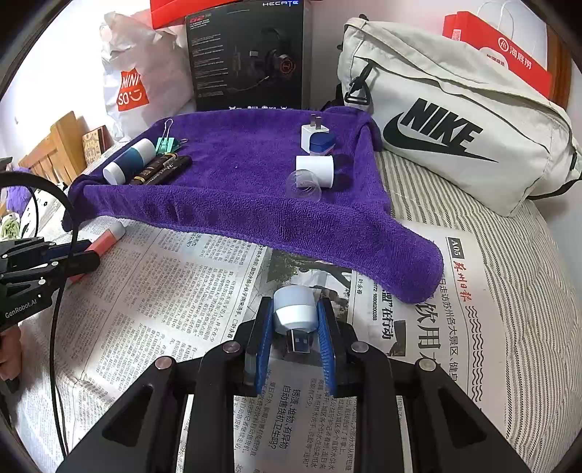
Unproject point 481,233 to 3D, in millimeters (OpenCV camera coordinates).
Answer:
(188, -15, 169)

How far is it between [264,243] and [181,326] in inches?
3.11

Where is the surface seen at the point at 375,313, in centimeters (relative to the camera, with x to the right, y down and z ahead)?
(4.8, 3.9, 12.3)

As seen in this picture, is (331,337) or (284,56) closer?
(331,337)

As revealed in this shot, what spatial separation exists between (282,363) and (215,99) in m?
0.425

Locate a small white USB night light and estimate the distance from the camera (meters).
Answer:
[294,311], 0.105 meters

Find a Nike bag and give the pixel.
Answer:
(455,120)

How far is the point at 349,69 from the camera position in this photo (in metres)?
0.215

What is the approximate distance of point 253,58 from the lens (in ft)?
0.854

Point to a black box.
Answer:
(247, 55)

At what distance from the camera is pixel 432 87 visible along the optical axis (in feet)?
0.552

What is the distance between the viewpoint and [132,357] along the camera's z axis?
0.098 m

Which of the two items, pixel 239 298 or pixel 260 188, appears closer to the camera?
pixel 239 298

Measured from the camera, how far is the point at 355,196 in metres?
0.173

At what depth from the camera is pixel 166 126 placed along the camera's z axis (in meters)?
0.247

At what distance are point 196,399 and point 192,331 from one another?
0.071 meters

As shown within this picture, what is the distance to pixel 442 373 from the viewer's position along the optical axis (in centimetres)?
5.8

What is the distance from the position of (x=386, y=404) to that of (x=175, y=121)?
0.416 m

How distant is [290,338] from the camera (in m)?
0.103

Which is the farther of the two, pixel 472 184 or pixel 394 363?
pixel 472 184

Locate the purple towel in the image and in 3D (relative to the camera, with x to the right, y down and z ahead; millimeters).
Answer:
[233, 204], at (-39, -27, 135)
